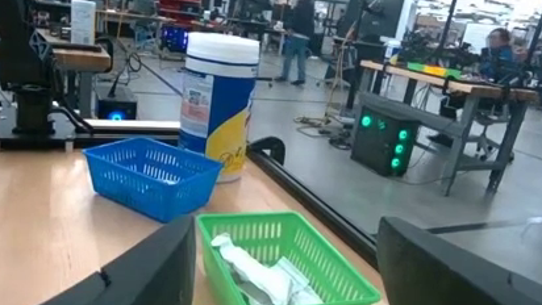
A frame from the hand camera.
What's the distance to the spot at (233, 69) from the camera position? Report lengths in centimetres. 61 centimetres
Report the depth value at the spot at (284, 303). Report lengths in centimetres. 37 centimetres
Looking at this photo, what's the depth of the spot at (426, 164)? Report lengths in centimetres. 346 centimetres
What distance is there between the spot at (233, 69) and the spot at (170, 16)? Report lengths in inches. 144 inches
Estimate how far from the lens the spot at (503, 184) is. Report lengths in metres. 3.31 metres
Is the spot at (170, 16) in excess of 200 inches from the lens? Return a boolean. False
